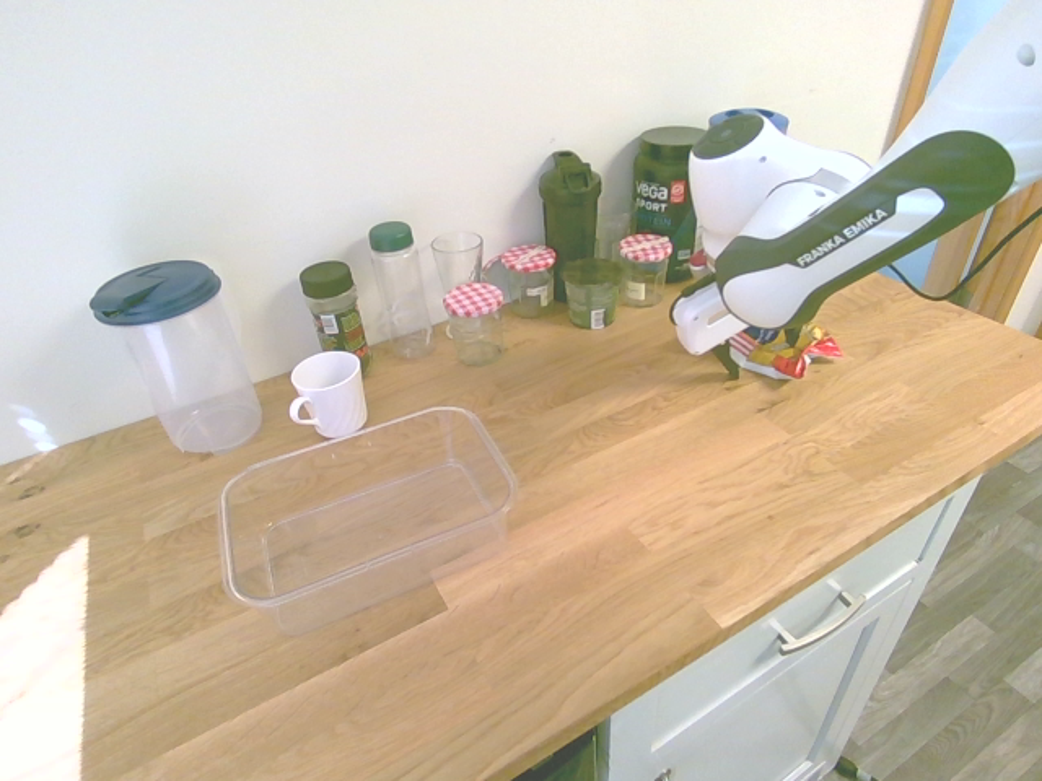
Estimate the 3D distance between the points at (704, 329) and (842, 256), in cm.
27.0
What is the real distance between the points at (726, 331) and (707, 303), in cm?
5.9
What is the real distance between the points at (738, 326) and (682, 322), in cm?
7.6
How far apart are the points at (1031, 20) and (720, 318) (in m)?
0.412
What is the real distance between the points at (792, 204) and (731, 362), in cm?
28.9
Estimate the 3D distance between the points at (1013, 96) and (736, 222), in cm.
27.0
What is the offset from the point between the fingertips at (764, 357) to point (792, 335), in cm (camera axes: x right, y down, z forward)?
2.8, -2.6, -2.0
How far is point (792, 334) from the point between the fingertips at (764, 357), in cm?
4.5
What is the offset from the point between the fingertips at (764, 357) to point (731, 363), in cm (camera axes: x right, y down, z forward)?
-5.4, 1.0, -3.4
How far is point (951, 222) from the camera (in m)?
0.415
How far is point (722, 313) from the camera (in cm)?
74.1
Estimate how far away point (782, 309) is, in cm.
54.5
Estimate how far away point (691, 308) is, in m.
0.726
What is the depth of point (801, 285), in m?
0.519
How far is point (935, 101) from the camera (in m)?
0.404
